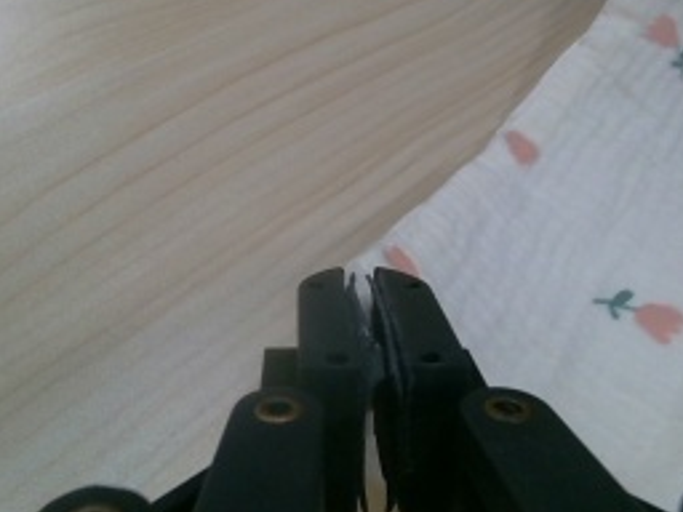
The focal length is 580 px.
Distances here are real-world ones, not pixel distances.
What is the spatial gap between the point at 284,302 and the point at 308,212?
3.2 centimetres

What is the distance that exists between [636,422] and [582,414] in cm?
1.8

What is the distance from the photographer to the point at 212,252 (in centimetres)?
15.6

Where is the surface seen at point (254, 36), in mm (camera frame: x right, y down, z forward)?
(-32, -79, 209)

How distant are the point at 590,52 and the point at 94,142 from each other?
8.03 inches

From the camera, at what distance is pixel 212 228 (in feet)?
0.524

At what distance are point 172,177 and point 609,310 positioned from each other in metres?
0.138

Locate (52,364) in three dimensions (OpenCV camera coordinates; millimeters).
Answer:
(-66, 25, 127)

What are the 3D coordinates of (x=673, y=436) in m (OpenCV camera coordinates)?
(0.092, 0.050, 0.164)

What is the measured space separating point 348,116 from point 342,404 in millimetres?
140

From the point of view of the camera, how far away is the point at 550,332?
17.3 cm

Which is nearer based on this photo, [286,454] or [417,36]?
[286,454]

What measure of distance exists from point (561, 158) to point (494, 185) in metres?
0.035

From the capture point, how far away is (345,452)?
0.255ft

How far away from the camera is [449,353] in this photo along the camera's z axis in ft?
0.266

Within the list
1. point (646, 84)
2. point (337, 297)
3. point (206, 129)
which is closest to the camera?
point (337, 297)

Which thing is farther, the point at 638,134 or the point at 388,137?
the point at 638,134

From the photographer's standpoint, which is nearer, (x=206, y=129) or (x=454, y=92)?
(x=206, y=129)

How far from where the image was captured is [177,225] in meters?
0.157

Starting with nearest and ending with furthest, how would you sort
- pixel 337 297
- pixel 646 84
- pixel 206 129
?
1. pixel 337 297
2. pixel 206 129
3. pixel 646 84

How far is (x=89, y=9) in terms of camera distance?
19.3 centimetres

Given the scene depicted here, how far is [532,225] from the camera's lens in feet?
0.638

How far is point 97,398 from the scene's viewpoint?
12.6 centimetres
